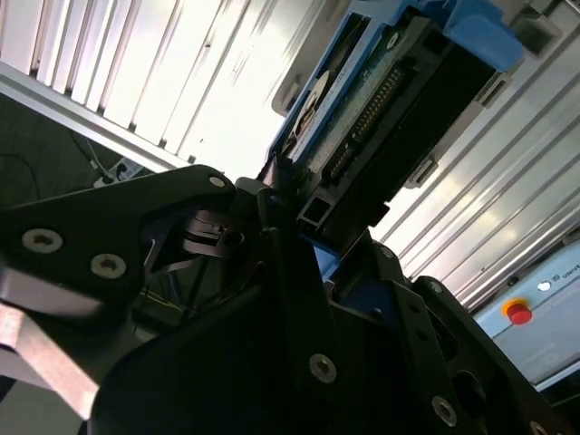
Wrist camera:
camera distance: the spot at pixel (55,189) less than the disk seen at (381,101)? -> No
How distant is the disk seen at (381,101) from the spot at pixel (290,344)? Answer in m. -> 0.074 m
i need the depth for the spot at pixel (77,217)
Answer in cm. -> 7.7 cm
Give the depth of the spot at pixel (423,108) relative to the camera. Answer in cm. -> 10.1 cm
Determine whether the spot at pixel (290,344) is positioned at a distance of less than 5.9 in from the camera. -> Yes
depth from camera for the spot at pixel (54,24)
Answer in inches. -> 15.0 in
